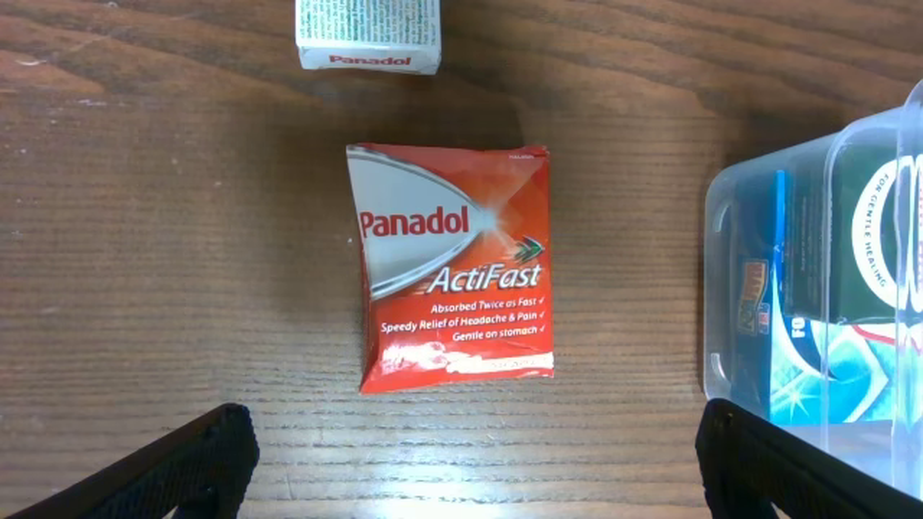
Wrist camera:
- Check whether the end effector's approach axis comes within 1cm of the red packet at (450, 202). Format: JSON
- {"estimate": false}
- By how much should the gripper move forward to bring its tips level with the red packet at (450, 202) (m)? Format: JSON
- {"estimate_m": 0.076}
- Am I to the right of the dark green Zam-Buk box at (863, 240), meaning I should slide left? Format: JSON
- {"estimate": false}
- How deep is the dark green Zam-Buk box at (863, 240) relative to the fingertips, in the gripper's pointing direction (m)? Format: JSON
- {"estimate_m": 0.073}
